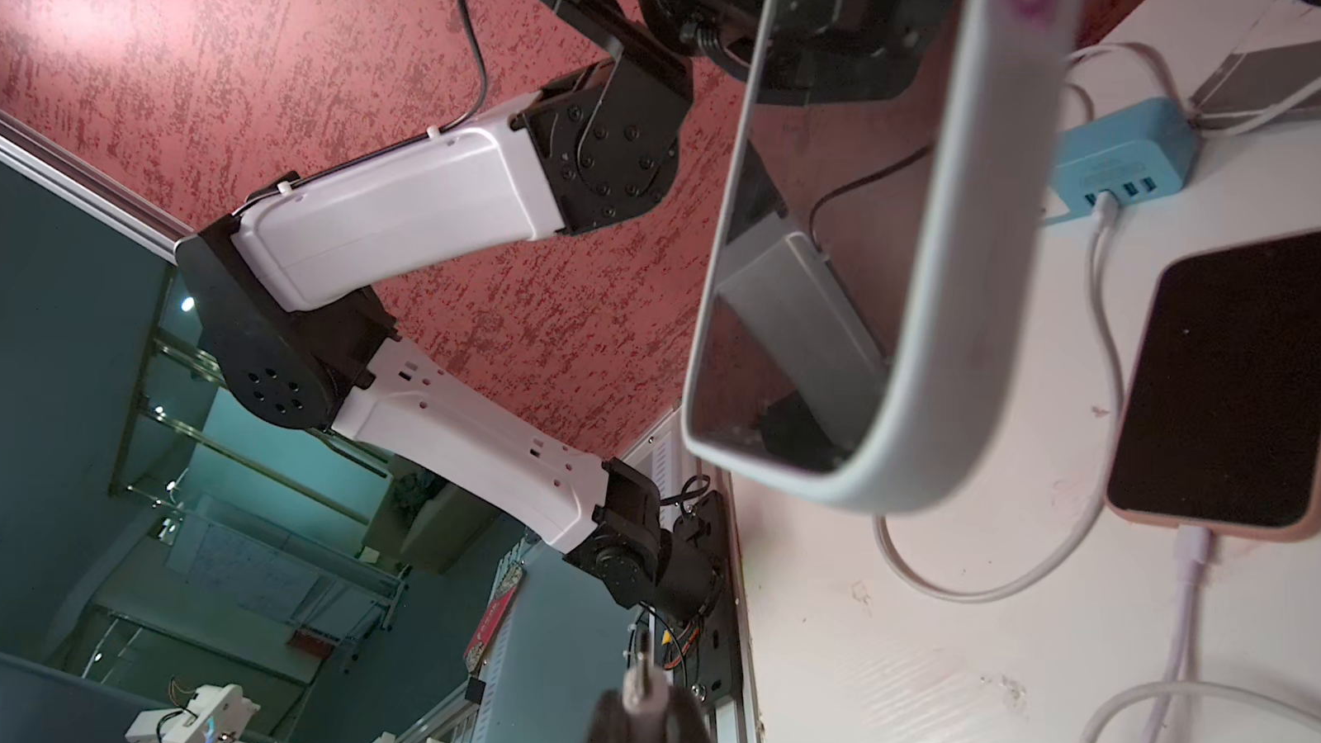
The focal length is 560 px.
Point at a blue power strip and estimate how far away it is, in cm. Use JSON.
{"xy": [1124, 155], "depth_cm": 34.6}
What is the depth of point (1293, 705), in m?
0.20
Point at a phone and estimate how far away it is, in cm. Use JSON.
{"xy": [1223, 461], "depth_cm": 25.6}
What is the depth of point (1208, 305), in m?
0.29
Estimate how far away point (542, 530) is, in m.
0.43
